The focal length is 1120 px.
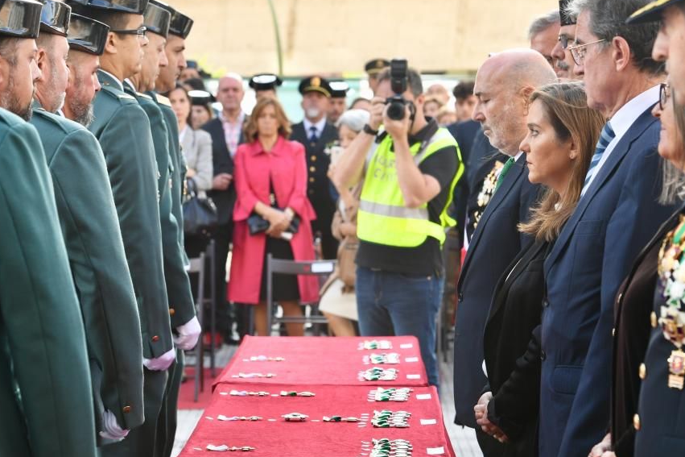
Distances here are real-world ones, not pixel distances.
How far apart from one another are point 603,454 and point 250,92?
15.8 m

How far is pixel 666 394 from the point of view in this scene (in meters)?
1.88

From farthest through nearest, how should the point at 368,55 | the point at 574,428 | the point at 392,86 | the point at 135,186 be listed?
the point at 368,55, the point at 392,86, the point at 135,186, the point at 574,428

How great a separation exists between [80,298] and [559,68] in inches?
79.8

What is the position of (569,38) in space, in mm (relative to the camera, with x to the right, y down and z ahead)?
(690, -577, 3408)

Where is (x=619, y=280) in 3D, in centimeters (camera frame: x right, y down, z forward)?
(60, 11, 241)

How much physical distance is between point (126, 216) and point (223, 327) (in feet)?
16.1

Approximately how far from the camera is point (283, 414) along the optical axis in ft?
10.6

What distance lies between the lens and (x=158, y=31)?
14.2 ft

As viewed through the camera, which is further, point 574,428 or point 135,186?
point 135,186

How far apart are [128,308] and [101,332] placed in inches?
3.6

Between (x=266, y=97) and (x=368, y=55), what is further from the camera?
(x=368, y=55)

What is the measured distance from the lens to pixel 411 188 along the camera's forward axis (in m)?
5.32

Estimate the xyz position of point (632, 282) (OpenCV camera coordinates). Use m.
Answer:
(0.56, 0.10, 2.17)

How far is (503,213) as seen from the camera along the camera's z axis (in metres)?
3.57

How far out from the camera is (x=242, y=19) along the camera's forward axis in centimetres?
2566

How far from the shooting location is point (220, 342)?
8441mm

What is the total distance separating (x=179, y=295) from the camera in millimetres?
4006

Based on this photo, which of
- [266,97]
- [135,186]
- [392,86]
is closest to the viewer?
[135,186]

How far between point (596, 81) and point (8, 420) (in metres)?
1.58

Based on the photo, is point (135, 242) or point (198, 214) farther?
point (198, 214)

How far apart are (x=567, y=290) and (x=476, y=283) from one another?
3.40ft

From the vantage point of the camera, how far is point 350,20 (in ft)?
84.5
